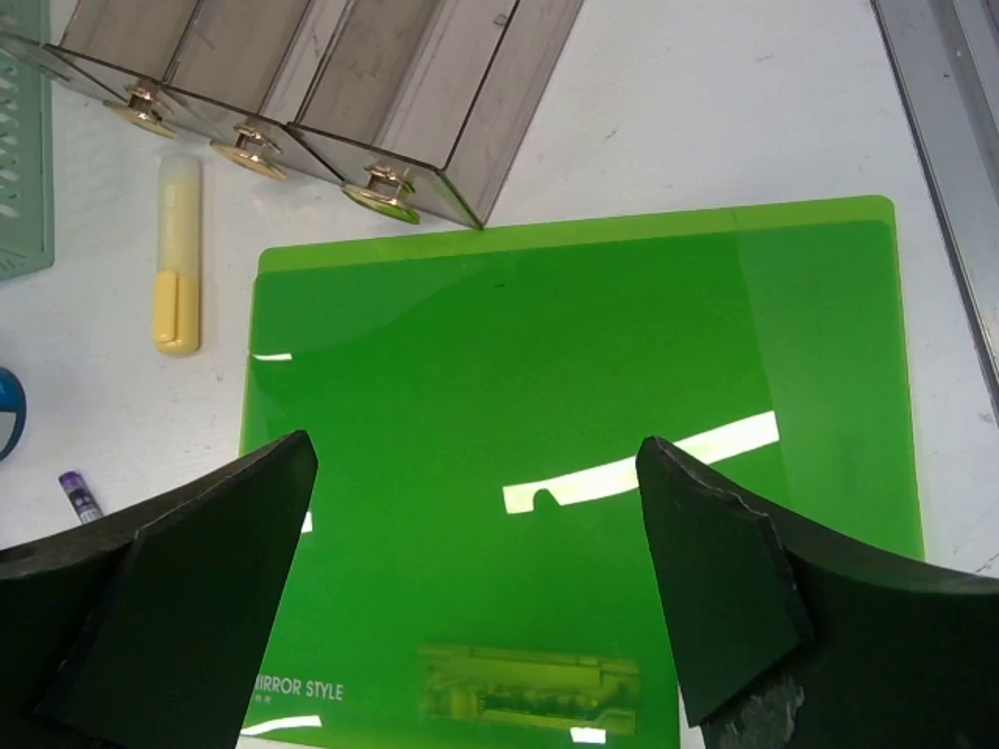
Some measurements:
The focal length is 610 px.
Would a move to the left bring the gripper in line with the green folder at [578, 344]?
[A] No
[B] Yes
[A]
